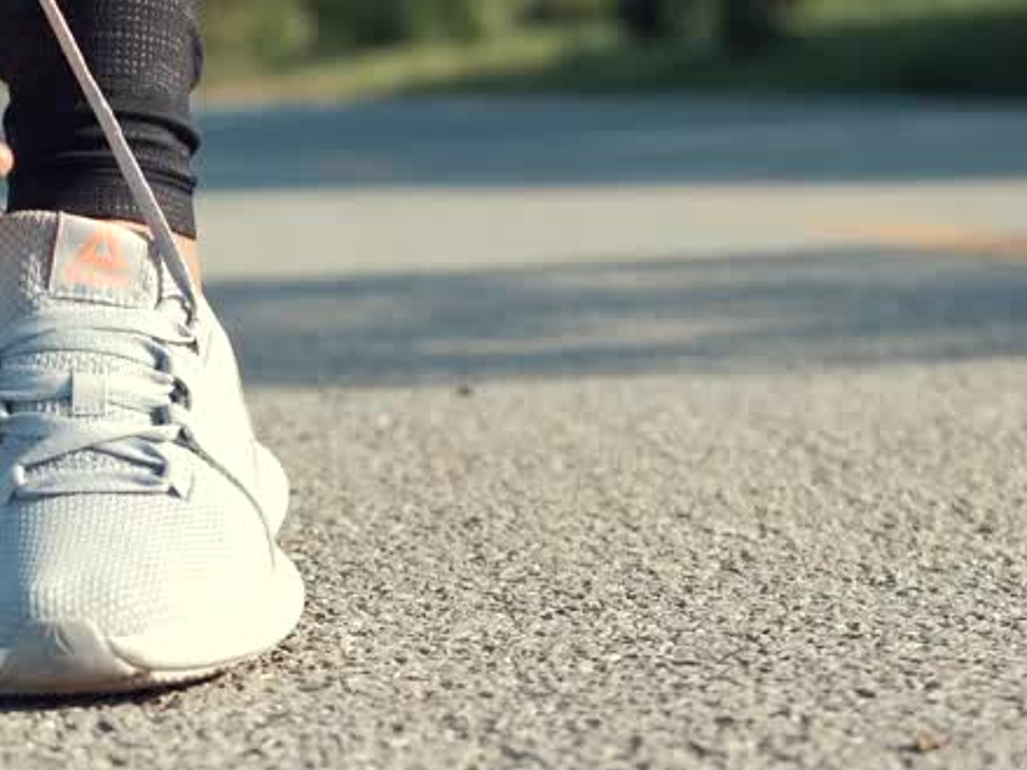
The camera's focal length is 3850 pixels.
(1) So how far away from us is the sneaker sole at column 129, row 654 in this picture in inches?
Solution: 41.9
(2) How far are the white sneaker at column 111, row 476 and the sneaker sole at column 129, row 654 from each other in inches?
Solution: 2.4
(3) How far does the white sneaker at column 111, row 476 lie from the point of view of this shot in inches?
Solution: 43.3
